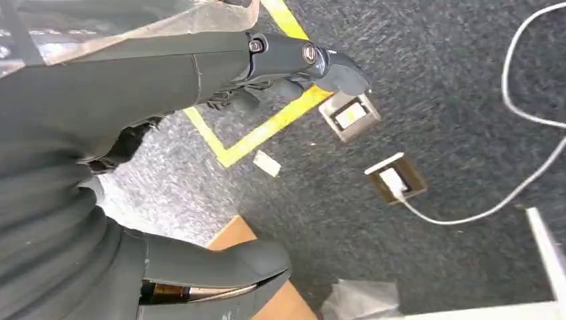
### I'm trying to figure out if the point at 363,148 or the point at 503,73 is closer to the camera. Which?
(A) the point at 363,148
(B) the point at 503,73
(B) the point at 503,73

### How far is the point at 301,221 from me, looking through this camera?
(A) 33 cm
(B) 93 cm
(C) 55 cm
(B) 93 cm

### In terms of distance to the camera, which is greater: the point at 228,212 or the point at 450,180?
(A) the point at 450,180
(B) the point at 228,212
(B) the point at 228,212

